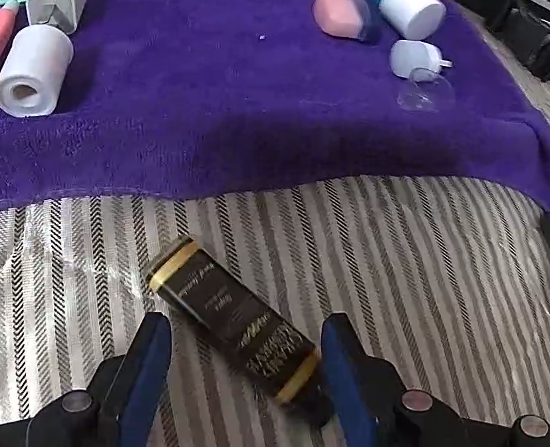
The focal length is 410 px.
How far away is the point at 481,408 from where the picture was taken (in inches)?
5.58

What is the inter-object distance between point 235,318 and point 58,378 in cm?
6.2

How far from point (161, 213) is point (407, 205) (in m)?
0.107

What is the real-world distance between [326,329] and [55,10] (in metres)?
0.186

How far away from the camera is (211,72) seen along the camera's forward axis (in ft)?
0.593

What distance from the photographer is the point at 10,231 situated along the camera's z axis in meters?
0.128

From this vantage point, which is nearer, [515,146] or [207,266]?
[207,266]

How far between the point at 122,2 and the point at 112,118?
0.403 ft

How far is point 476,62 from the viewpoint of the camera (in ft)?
0.696

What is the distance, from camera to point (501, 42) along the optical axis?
0.305 m

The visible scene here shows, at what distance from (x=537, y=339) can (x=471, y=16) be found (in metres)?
0.292

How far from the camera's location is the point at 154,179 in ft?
0.453

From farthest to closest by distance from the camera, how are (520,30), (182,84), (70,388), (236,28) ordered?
(520,30) → (236,28) → (182,84) → (70,388)

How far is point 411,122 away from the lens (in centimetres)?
15.3

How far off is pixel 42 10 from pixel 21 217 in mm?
107

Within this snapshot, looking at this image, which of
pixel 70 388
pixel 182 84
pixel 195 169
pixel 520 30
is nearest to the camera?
pixel 70 388

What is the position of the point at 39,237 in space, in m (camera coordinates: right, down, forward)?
(-0.085, 0.005, 0.131)

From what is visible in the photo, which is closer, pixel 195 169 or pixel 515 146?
pixel 195 169

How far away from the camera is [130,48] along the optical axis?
17.7 centimetres

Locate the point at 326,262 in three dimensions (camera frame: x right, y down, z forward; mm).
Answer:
(20, 15, 155)

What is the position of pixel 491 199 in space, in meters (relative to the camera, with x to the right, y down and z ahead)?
(0.115, -0.012, 0.196)

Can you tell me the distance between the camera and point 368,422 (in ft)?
0.246
